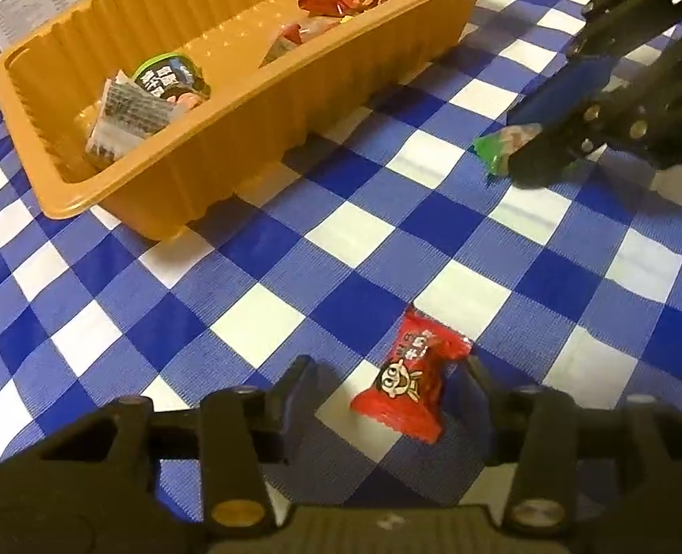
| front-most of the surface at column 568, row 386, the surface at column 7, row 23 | The surface at column 568, row 386 |
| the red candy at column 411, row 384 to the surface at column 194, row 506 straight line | 3.3 in |
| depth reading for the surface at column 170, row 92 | 10.1 in |
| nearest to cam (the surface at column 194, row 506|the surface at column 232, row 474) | The surface at column 232, row 474 |
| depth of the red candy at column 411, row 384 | 6.0 in |
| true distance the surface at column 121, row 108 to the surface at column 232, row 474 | 8.8 in |
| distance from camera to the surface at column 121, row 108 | 9.3 in |
